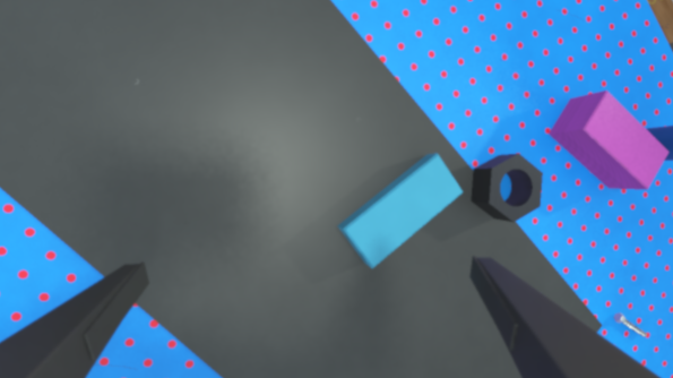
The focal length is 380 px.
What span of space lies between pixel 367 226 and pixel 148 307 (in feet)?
0.43

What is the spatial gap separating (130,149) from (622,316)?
1.172 feet

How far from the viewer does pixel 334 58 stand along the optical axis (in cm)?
23.5

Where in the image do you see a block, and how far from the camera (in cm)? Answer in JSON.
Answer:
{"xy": [400, 209], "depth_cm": 23.1}

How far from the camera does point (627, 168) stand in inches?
10.00

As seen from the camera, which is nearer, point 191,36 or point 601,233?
point 191,36

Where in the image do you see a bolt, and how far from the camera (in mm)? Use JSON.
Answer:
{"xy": [629, 324], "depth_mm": 292}

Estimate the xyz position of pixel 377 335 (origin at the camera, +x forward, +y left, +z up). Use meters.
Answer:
(0.248, -0.026, -0.094)

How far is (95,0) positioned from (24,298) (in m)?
0.16

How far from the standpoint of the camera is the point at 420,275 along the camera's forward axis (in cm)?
25.4

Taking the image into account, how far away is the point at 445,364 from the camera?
0.26m

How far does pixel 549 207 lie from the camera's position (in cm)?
27.7

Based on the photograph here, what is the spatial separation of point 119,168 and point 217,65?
0.08 m

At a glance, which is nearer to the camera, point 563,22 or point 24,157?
point 24,157

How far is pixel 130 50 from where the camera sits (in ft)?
0.69

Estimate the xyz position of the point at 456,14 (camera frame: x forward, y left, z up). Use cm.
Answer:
(25.4, -8.0, 11.7)

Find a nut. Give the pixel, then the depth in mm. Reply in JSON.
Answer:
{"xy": [519, 191], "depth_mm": 259}

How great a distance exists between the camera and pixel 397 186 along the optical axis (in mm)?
231

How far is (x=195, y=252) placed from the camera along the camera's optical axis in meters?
0.22
